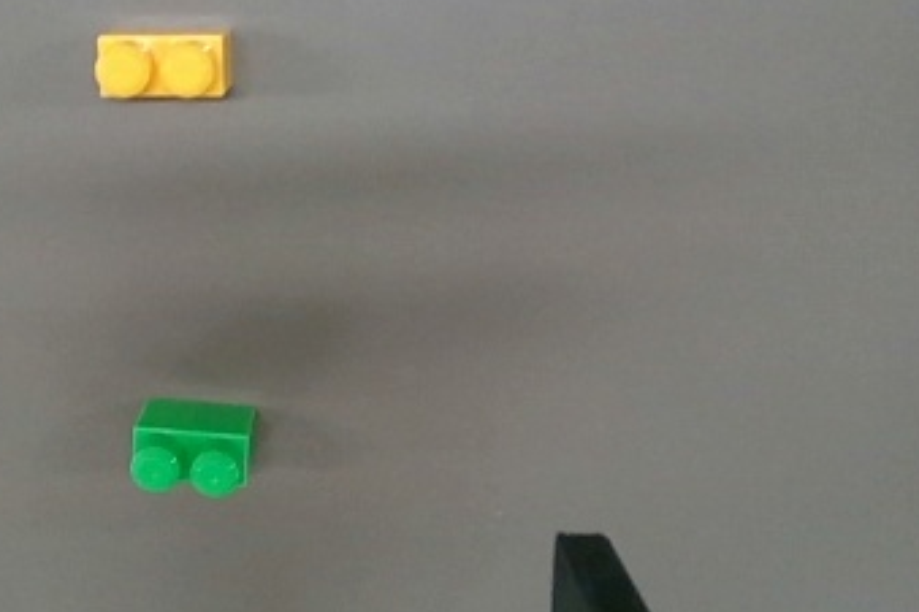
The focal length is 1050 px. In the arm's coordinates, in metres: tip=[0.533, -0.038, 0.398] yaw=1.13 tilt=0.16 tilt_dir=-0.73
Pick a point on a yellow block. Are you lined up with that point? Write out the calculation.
Yellow block: pixel (139, 66)
Spot straight below the gripper: (330, 90)
Error right in the image ≈ -0.091 m
Error up in the image ≈ 0.021 m
Image right, in the arm's axes = (cos(yaw), sin(yaw)) = (cos(1.13), sin(1.13)) = (0.427, 0.904)
Image up, in the arm's axes = (-sin(yaw), cos(yaw)) = (-0.904, 0.427)
Move = error right × image right + error up × image up = -0.091 × (0.427, 0.904) + 0.021 × (-0.904, 0.427) = (-0.058, -0.073) m
New position = tip + move = (0.533, -0.038) + (-0.058, -0.073) = (0.475, -0.111) m
Length of the move = √((-0.058)² + (-0.073)²) = 0.093 m
Lined up (within 0.02 m)? 0.093 ≥ 0.02, so no
